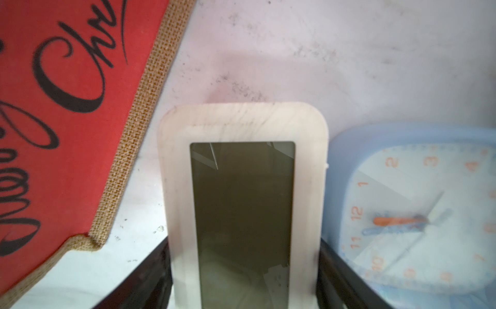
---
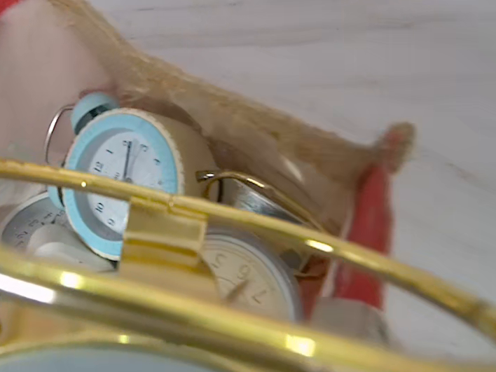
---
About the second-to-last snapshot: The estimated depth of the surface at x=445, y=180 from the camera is 8.3 centimetres.
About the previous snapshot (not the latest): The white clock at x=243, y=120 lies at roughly 6.7 centimetres from the camera.
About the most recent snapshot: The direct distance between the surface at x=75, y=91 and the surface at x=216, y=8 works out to 21.9 centimetres.
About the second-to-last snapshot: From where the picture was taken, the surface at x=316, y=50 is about 10.5 centimetres away.
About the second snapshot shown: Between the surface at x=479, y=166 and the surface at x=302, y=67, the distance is 14.7 centimetres.
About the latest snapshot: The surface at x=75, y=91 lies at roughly 29.2 centimetres from the camera.
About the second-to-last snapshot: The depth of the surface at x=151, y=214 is 13.3 centimetres.
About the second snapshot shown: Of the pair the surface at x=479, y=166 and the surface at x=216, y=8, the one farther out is the surface at x=216, y=8.
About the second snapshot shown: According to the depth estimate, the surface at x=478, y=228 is 37.8 centimetres from the camera.
